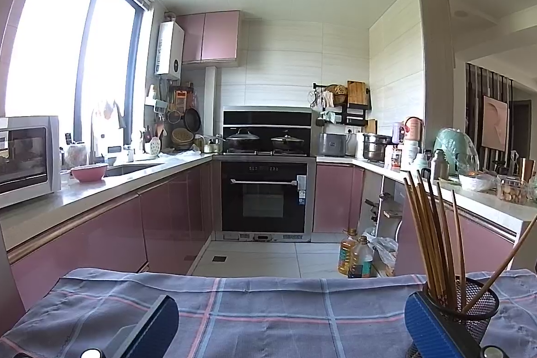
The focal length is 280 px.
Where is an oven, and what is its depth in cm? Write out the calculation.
Pixel: (264, 199)
Endpoints: (216, 197), (313, 199)
Apparent size = sqrt((313 - 216)**2 + (199 - 197)**2) = 97 px
Physical size ~ 86.8 cm
Distance = focal length * physical size / apparent size = 280 * 86.8 / 97 = 250.6 cm
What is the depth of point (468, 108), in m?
2.960
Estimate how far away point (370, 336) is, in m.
0.331
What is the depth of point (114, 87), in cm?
173.1
